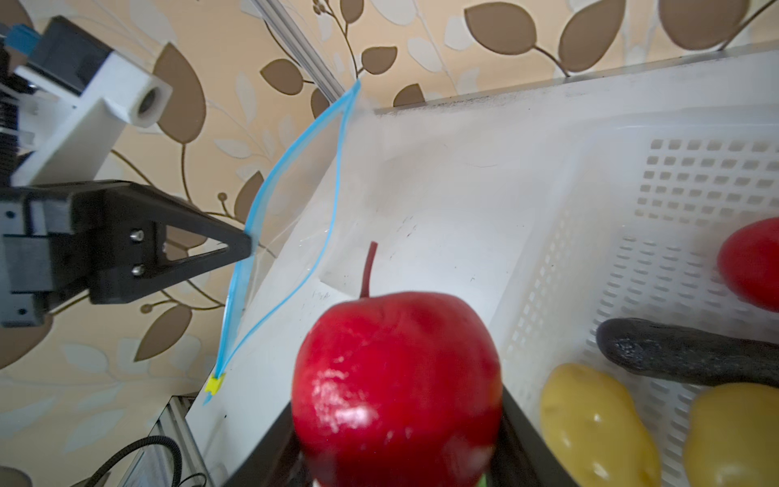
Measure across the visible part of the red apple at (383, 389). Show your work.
True size: about 5.3 cm
Edges: (292, 389), (501, 389)
Size in the image = 501 - 292 = 209 px
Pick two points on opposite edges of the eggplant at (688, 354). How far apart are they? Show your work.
True size: about 3.6 cm
Edges: (683, 382), (693, 329)
Size in the image = sqrt((693 - 683)^2 + (382 - 329)^2) = 54 px
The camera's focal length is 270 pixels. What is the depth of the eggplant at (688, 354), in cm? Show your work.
Distance = focal length * true size / size in the image = 270 * 3.6 / 54 = 18.0 cm
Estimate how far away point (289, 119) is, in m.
0.648
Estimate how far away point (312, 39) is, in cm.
61.0
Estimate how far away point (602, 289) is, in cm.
26.1
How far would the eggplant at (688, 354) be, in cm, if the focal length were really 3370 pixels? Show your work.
Distance = focal length * true size / size in the image = 3370 * 3.6 / 54 = 224.7 cm
